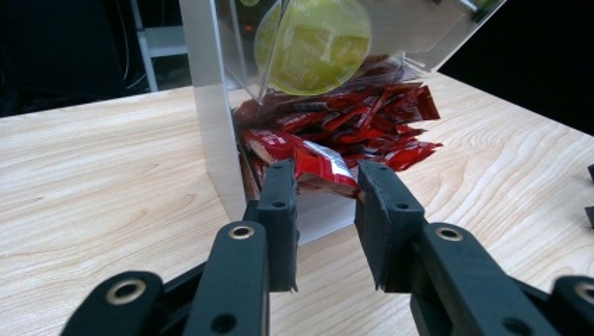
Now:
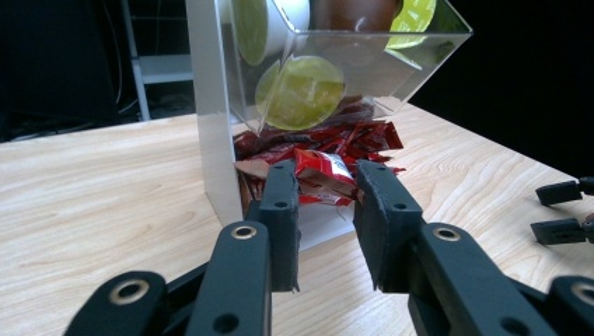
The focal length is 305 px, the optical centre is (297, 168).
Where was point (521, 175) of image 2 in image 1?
[567, 150]
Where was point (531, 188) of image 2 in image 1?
[580, 164]
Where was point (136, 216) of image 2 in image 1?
[130, 199]
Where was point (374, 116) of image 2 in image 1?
[406, 79]
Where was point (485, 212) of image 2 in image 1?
[527, 192]
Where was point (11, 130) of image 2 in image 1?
[23, 108]
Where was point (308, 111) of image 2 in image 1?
[325, 70]
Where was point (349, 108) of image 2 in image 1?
[374, 69]
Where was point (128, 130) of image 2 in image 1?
[124, 104]
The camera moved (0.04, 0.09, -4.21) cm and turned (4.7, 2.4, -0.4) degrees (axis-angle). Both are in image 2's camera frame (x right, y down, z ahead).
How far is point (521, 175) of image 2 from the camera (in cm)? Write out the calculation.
In image 1: (567, 150)
Lens distortion: small
Corrected for the turn = (567, 150) rotated by (-4.7, -2.4, 0.4) degrees = (545, 177)
Shift in x = 545 − 521 = 24 px
Pixels from centre = 545 − 297 = 248 px
Depth = (focal length × move right − pixels from centre × move ahead) / shift = (305 × 0.04 − 248 × (-4.21)) / 24 = (12.2 − (-1044.08)) / 24 = 1056.28 / 24 = 44.0 cm
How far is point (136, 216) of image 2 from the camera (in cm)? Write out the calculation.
In image 1: (130, 199)
Lens distortion: small
Corrected for the turn = (130, 199) rotated by (-4.7, -2.4, 0.4) degrees = (111, 224)
Shift in x = 111 − 136 = -25 px
Pixels from centre = 111 − 297 = -186 px
Depth = (focal length × move right − pixels from centre × move ahead) / shift = (305 × 0.04 − (-186) × (-4.21)) / (-25) = (12.2 − 783.06) / (-25) = -770.86 / (-25) = 30.8 cm
